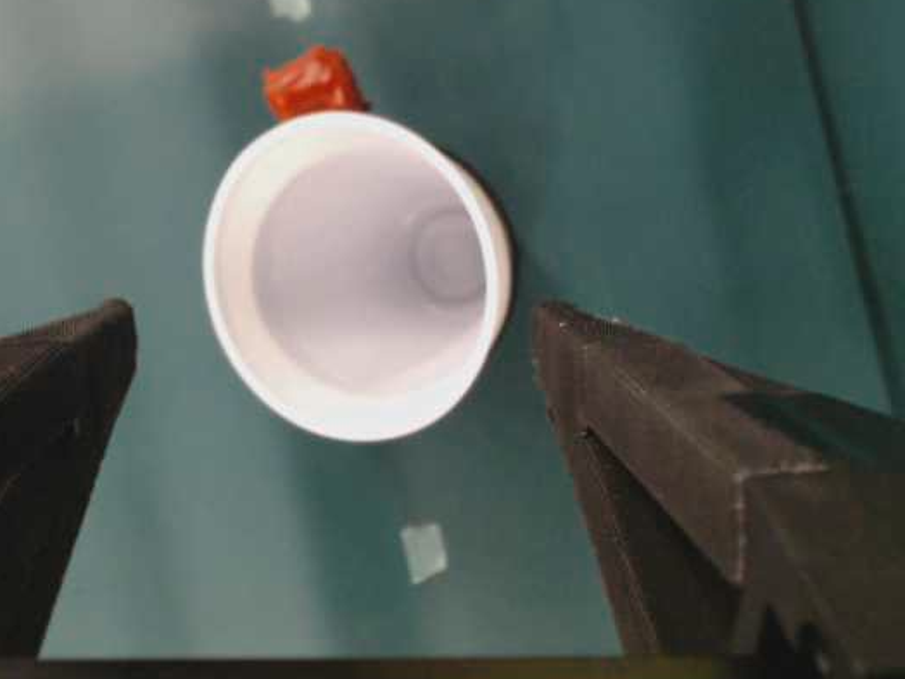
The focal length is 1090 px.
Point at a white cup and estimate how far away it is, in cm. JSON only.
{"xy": [358, 249], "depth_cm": 32.4}
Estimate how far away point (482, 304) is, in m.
0.334
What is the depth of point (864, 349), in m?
0.336
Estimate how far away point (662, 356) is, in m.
0.096
